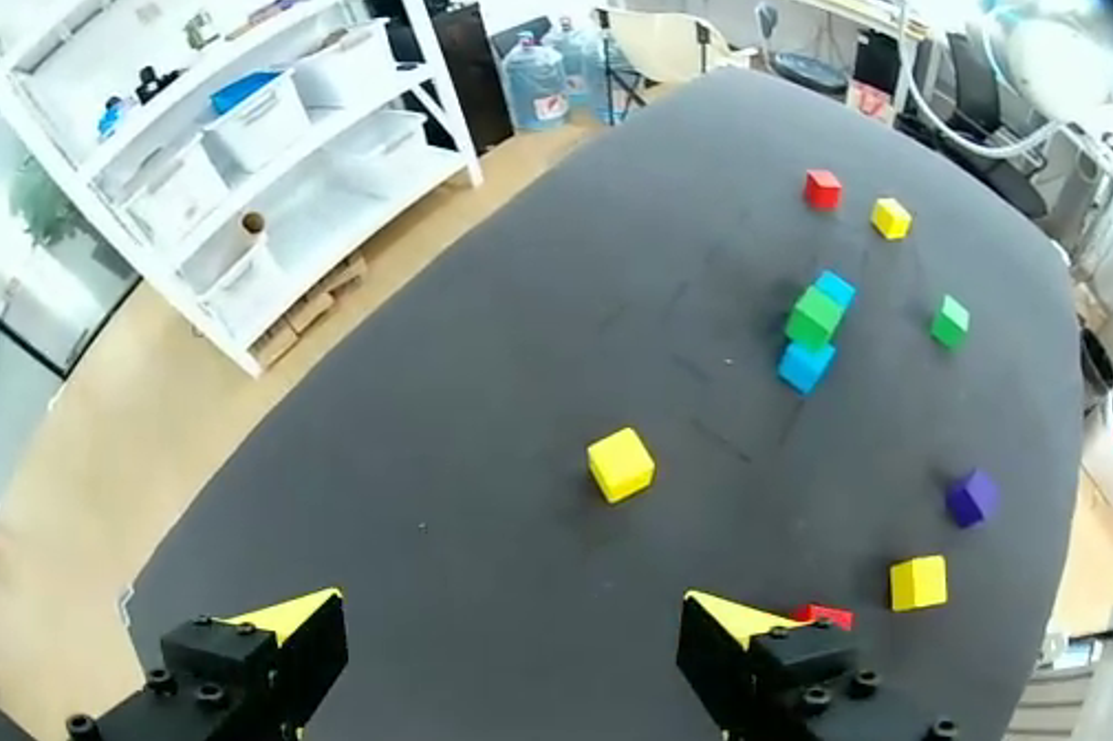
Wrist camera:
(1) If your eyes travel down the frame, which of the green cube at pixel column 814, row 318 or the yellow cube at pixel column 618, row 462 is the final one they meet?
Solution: The yellow cube.
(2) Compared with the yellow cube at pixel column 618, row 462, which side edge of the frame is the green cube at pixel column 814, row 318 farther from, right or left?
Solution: Left.
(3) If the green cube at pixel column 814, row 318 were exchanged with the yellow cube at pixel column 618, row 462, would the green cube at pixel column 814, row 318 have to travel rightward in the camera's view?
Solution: No.
